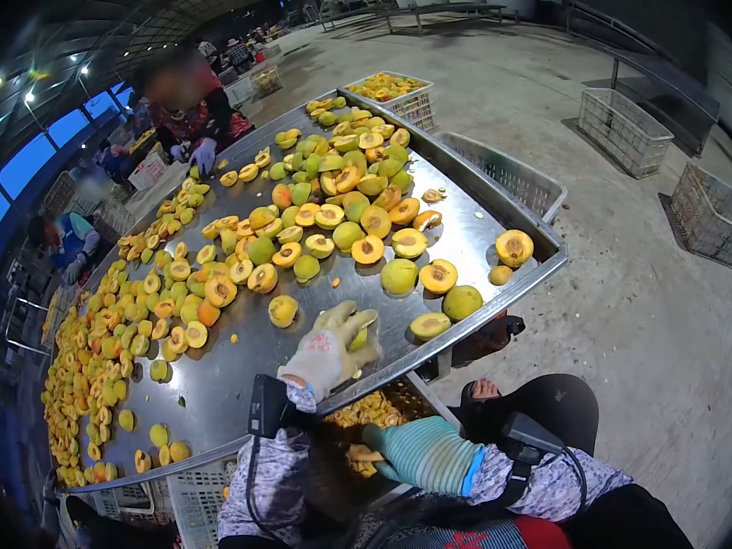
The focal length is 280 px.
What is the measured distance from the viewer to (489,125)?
1.31 m

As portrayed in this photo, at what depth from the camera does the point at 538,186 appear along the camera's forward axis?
736 mm

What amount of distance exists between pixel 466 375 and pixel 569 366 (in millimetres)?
331

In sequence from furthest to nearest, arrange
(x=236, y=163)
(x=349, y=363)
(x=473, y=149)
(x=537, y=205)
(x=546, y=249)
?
(x=236, y=163) > (x=473, y=149) > (x=537, y=205) > (x=546, y=249) > (x=349, y=363)

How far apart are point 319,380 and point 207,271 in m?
0.42

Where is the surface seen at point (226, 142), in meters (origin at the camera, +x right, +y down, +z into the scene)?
(-0.664, -0.627, 1.109)

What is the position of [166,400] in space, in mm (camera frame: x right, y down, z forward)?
(-470, 287, 485)

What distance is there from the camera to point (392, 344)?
438 millimetres

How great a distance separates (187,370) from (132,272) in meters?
0.66

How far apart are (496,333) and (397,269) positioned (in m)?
0.29

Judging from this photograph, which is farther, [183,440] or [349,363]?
[183,440]

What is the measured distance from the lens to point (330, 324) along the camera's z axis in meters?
0.41

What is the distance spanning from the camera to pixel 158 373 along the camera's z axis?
50.3 cm

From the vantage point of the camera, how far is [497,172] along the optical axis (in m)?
0.86

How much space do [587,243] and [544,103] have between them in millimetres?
1318

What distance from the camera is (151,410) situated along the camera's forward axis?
1.573 ft

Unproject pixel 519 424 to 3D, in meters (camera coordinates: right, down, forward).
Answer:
(0.154, 0.151, 0.224)

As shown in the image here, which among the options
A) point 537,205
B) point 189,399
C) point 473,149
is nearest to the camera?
point 189,399

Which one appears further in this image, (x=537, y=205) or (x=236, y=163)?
(x=236, y=163)

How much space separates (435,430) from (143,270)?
3.565ft

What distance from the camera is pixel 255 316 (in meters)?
0.54

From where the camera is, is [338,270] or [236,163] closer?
[338,270]

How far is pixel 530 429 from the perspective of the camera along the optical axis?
217mm
